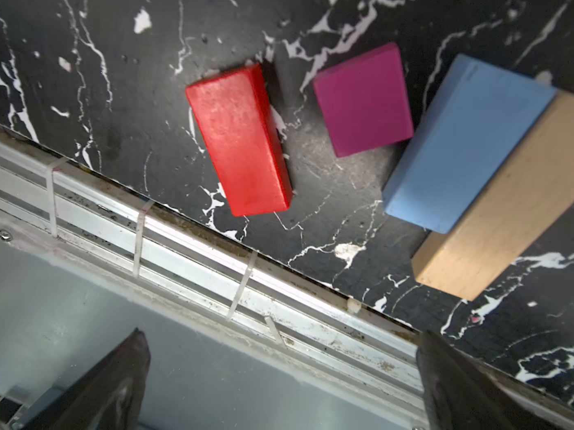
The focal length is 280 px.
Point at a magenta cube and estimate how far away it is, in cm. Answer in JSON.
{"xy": [359, 88], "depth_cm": 9.6}
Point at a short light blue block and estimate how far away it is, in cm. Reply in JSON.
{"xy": [488, 104], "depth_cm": 9.1}
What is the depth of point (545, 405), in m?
0.183
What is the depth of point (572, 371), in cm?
16.6
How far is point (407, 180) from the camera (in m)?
0.110
